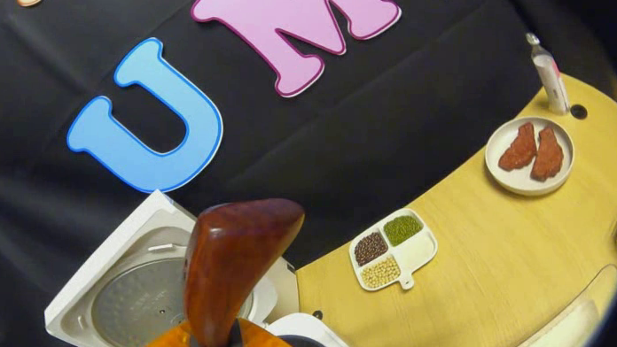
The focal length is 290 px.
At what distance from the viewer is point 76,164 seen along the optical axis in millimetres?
478

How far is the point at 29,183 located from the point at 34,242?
7.57 inches

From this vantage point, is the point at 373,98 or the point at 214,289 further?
the point at 373,98

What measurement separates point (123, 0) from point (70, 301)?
2.021 feet

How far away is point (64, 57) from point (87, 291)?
0.546 m

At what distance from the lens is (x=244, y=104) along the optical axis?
54.8cm

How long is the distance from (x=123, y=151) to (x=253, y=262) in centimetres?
56.4

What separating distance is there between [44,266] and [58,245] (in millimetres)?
103

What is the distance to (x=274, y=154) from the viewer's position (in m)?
0.603

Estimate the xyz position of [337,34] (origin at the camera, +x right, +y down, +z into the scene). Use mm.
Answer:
(80, -310, 514)

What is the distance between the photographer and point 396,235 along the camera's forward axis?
0.549 metres

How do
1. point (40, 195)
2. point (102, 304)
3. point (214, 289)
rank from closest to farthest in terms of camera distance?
1. point (214, 289)
2. point (102, 304)
3. point (40, 195)

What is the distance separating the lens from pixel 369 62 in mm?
548

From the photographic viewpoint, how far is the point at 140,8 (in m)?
0.410

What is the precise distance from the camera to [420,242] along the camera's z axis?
0.496 m

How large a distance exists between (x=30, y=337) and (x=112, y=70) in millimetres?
983

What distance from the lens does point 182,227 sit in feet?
0.787

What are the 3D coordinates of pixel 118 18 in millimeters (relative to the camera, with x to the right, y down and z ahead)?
(-343, -377, 401)

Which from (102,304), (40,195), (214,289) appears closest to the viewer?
(214,289)

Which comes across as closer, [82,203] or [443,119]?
[82,203]

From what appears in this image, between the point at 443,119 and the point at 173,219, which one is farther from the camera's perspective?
the point at 443,119

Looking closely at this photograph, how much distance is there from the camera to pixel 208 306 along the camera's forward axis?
87 millimetres

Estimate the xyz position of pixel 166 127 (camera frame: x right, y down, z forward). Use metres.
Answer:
(-0.285, -0.114, 0.525)
